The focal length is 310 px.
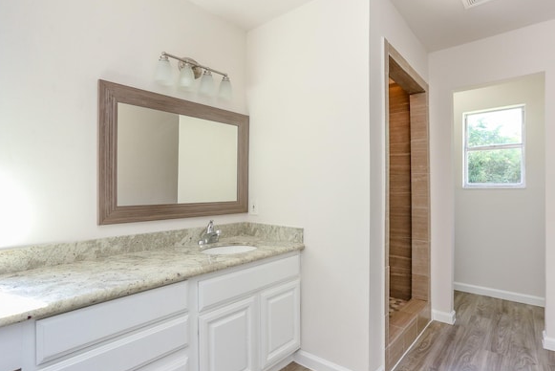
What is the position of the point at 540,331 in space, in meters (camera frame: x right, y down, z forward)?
(2.23, 1.24, 2.55)

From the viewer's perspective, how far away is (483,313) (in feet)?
9.74

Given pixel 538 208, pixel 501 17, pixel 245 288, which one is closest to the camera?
pixel 245 288

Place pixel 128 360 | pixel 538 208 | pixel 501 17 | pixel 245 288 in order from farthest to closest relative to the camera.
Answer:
1. pixel 538 208
2. pixel 501 17
3. pixel 245 288
4. pixel 128 360

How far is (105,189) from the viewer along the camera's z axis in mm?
1725

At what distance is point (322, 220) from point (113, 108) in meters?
1.41

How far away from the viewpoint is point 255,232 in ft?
7.98

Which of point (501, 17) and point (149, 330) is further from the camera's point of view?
point (501, 17)

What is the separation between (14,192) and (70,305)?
0.72 m

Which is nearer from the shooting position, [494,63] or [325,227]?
[325,227]

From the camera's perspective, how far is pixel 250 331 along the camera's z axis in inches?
70.2

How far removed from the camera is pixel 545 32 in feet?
7.65

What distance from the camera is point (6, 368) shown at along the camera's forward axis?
0.99 m

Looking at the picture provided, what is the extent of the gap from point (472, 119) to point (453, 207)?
4.90 feet

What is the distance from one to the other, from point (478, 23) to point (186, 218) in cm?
263

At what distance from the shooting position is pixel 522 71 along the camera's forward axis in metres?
2.43

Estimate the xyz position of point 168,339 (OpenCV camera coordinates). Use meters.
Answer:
(-0.48, 0.68, 1.39)

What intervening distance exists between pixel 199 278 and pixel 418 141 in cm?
230

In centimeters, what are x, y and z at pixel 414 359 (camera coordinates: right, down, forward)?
(99, 125, 220)

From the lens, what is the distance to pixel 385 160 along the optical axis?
199cm

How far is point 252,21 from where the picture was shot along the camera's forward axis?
238cm

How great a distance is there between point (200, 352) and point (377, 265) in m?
1.12
